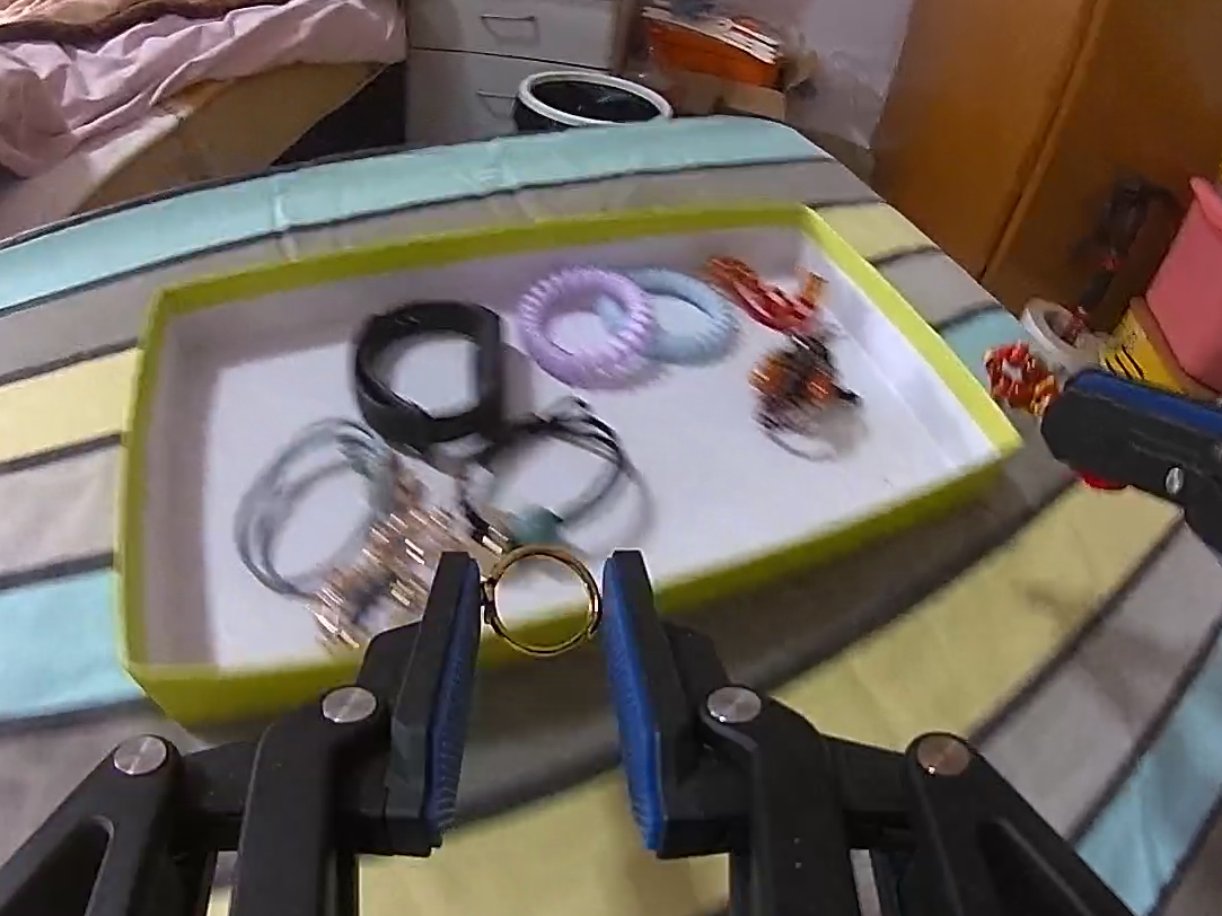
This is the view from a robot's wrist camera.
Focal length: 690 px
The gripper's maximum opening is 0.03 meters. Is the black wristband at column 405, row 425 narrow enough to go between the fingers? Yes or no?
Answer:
No
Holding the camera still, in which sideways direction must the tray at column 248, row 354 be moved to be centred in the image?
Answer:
Right
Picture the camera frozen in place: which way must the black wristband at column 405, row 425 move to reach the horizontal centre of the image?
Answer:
Right
